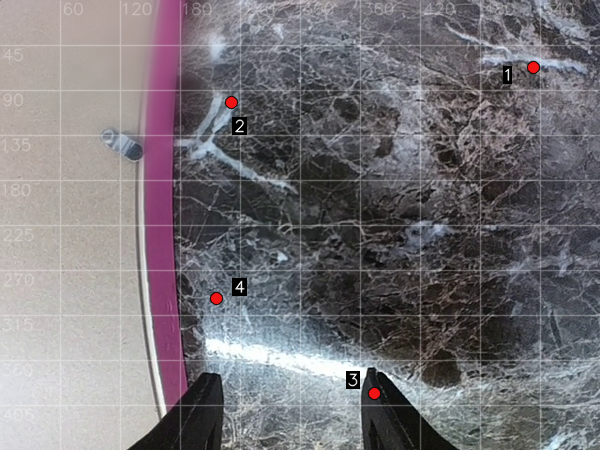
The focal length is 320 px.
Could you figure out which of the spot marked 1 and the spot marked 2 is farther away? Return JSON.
{"answer": "spot marked 2"}

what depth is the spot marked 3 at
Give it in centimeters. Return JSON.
{"answer_cm": 8.7}

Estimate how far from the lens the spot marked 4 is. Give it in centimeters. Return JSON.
{"answer_cm": 13.9}

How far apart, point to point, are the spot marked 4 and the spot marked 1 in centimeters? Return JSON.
{"answer_cm": 16.3}

